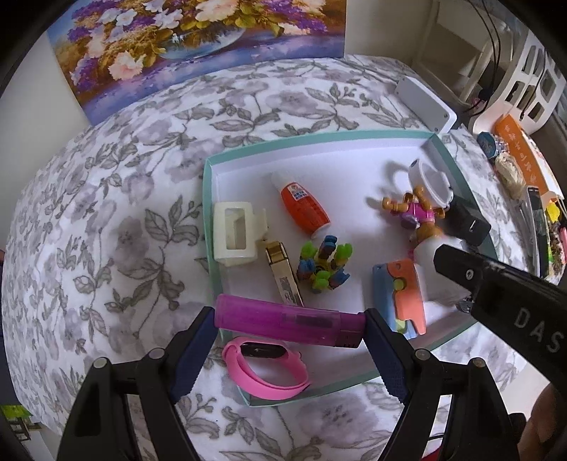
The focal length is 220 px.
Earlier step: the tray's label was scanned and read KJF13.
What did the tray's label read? The tray's label read KJF13.
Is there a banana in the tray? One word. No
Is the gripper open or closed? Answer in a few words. It is open
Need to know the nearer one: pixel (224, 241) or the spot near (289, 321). The spot near (289, 321).
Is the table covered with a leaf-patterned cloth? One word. Yes
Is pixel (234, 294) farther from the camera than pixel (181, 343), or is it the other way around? Pixel (234, 294).
